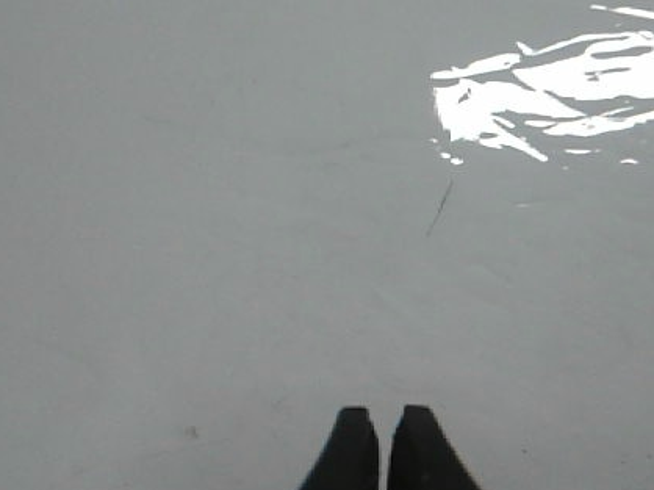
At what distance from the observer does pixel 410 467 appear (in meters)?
0.094

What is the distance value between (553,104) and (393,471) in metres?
0.131

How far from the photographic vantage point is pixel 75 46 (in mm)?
232

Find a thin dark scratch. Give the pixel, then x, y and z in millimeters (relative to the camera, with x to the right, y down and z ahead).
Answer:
(440,207), at (29, -10, 197)

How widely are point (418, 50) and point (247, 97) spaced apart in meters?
0.049

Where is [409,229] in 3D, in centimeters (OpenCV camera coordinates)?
(2.1, -0.4, 19.7)

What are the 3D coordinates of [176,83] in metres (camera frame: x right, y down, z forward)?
(-0.042, -0.046, 0.223)

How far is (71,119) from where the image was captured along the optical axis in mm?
225

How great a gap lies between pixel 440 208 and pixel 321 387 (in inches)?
2.13

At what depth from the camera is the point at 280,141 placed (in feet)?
0.693

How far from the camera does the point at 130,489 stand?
7.49 inches

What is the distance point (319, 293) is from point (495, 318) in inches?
1.75

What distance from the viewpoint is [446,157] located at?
0.660 ft

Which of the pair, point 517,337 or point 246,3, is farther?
point 246,3

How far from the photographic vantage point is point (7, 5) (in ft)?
0.788

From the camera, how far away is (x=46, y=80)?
0.755ft
